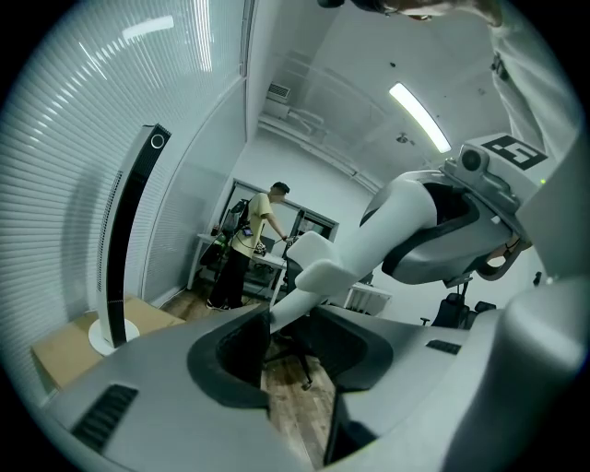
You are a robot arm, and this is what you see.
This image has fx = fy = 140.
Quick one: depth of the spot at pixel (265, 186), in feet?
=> 8.1 ft
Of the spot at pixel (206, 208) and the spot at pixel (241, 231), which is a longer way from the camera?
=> the spot at pixel (206, 208)
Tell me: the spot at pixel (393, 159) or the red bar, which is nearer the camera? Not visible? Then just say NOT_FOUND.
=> NOT_FOUND
